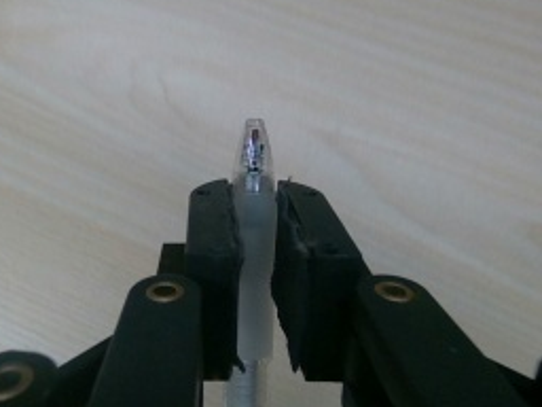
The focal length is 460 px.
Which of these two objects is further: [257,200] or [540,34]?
[540,34]

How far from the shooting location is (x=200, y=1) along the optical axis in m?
0.198

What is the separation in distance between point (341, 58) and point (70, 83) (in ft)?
0.375

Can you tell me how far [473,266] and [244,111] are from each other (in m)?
0.104

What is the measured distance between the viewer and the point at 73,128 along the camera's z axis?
0.582 ft

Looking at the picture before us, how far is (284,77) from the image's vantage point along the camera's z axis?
0.192 metres

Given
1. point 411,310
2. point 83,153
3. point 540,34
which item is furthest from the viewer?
point 540,34

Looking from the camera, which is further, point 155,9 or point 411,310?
point 155,9

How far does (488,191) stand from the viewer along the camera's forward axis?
188 millimetres

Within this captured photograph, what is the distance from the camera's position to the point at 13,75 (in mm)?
180

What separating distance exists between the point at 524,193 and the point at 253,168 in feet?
0.458

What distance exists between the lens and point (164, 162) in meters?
0.178

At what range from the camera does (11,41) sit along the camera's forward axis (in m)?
0.184

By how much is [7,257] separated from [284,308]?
0.126 m

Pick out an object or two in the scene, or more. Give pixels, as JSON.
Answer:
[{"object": "clear pen", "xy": [253, 242]}]

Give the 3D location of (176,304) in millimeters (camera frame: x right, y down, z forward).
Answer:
(-14, 15, 66)

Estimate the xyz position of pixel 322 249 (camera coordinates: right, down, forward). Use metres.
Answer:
(0.008, 0.007, 0.078)

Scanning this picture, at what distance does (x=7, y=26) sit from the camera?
0.609 ft
